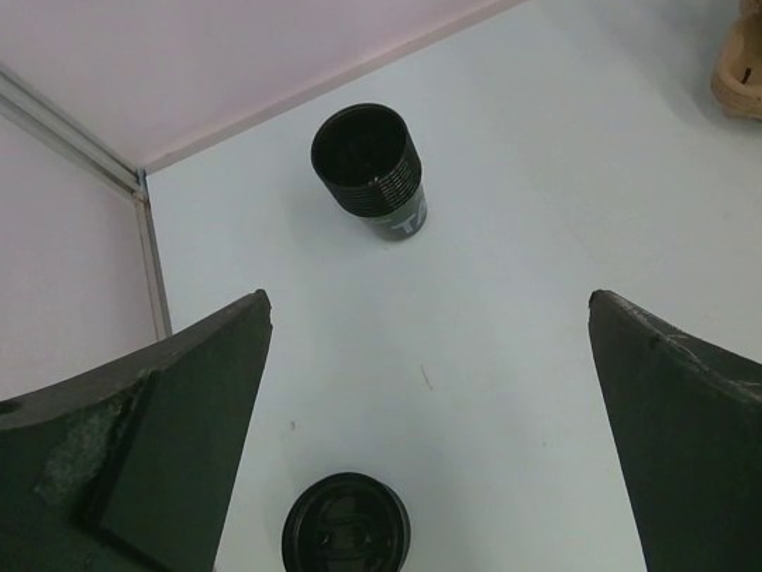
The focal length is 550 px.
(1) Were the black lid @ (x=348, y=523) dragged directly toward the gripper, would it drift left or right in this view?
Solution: right
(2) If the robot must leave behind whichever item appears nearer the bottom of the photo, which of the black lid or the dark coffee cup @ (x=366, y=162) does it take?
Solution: the dark coffee cup
